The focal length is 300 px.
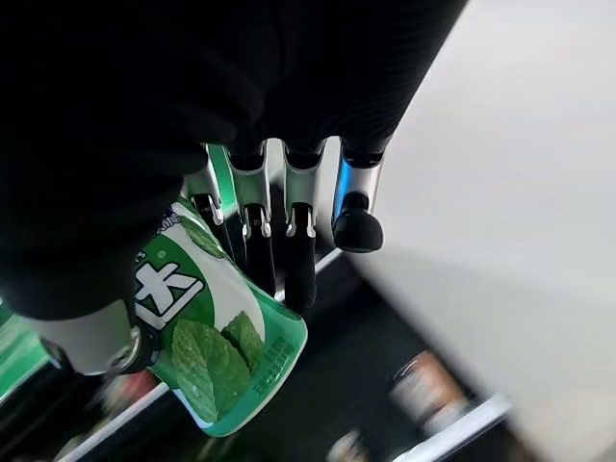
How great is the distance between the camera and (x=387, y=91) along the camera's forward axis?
0.07 metres

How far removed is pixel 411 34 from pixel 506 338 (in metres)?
0.94

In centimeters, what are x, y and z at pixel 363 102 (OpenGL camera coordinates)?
(1.7, 3.5, -7.4)

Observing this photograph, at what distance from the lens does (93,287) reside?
0.204 feet

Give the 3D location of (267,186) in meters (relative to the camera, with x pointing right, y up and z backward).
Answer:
(-0.012, 0.029, -0.144)

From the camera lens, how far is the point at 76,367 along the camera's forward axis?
0.08 meters

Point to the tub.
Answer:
[207,347]

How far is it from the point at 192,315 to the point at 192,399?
0.096 feet

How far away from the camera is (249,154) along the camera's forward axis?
0.12m

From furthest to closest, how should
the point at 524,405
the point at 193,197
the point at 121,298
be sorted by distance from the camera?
the point at 524,405 > the point at 193,197 > the point at 121,298

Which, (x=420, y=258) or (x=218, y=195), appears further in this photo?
(x=420, y=258)

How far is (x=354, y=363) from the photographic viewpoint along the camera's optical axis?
0.82 meters

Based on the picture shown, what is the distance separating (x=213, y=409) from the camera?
0.11m

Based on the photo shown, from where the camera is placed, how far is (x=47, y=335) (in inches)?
2.67

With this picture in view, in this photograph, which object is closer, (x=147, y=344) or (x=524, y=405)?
(x=147, y=344)

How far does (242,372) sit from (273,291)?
0.178 feet

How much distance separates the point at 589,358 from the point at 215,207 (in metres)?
0.98

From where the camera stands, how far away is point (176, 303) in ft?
0.34
